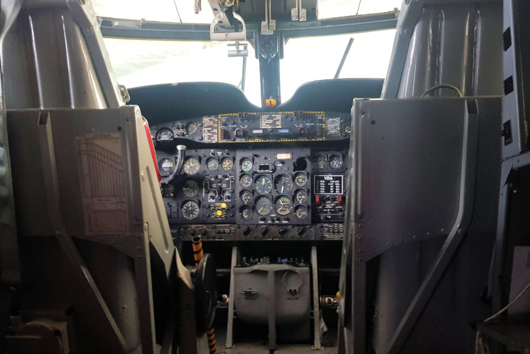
<question>Before the grasp: does the engine gauge cluster at pixel 273,185 fit within a 0.74 m grip aperture? (yes/no)</question>
<answer>yes</answer>
<question>Is the instrument panel at pixel 255,176 or is the yellow and black striped post at pixel 197,257 the farther one from the camera?</question>
<answer>the instrument panel</answer>
<question>what's the real distance the engine gauge cluster at pixel 273,185 to the yellow and black striped post at pixel 197,257</question>
<answer>0.69 m</answer>
